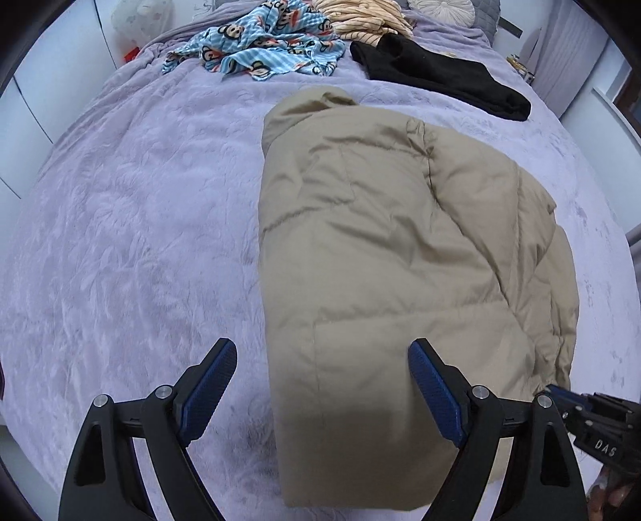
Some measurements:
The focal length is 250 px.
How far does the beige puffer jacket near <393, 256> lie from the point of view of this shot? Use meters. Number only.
0.147
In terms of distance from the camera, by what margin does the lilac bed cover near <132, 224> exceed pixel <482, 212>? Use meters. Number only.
0.108
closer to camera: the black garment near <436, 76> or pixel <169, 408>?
pixel <169, 408>
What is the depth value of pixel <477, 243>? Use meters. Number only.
0.147
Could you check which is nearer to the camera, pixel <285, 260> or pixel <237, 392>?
pixel <285, 260>
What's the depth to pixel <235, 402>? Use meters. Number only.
0.199
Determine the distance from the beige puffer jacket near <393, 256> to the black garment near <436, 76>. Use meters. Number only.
0.556
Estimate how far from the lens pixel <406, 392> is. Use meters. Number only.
0.119
